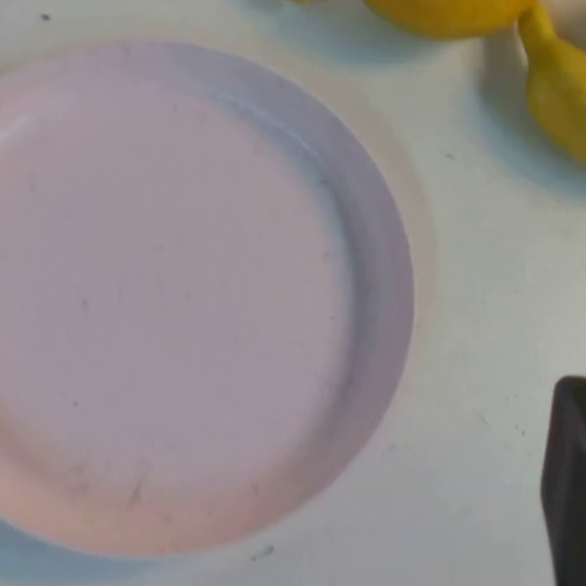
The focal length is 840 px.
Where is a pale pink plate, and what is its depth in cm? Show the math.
Pixel: (143, 281)
Endpoints: (82, 51), (206, 547)
Apparent size = √((206 - 82)² + (547 - 51)²) = 511 px
Real size ≈ 18.2 cm
Depth = focal length × real size / apparent size = 840 × 18.2 / 511 = 29.9 cm
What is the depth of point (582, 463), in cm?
9.6
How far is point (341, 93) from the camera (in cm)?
35.1
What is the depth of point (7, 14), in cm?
33.3
